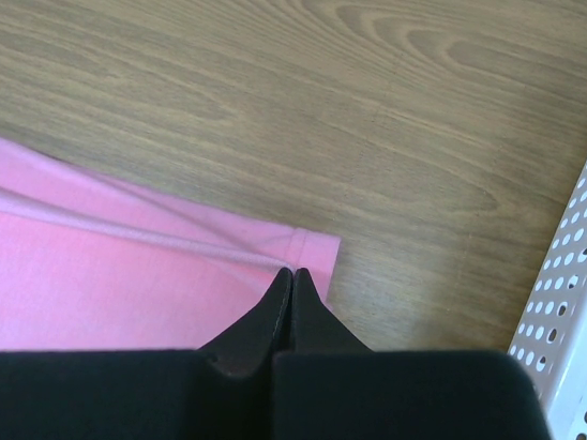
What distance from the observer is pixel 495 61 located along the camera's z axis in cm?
22.7

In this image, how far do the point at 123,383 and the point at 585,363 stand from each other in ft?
0.468

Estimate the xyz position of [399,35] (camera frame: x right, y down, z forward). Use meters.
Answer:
(0.058, -0.101, 0.230)

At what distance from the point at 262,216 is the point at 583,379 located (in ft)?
0.494

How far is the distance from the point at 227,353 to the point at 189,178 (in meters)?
0.159

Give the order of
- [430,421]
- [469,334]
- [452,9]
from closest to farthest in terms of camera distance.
[430,421], [469,334], [452,9]

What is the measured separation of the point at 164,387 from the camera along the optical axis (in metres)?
0.033

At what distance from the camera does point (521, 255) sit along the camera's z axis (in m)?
0.214

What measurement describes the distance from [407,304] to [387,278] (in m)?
0.017

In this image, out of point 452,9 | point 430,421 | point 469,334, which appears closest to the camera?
point 430,421

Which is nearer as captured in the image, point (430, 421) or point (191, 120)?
point (430, 421)

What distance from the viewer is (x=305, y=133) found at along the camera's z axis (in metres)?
0.225

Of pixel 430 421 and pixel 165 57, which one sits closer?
pixel 430 421

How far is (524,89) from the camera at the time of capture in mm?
224

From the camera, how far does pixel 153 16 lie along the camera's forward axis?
235mm

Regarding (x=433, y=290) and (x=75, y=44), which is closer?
(x=433, y=290)

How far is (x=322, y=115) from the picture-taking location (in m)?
0.226

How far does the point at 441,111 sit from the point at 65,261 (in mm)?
212

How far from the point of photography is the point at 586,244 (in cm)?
16.2

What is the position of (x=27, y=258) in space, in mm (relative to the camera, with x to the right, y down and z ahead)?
(-137, 20, 221)

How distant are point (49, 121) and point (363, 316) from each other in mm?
195

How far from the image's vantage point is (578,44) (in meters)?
0.226

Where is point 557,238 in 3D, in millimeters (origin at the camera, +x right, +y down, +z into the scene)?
(128, 9, 199)
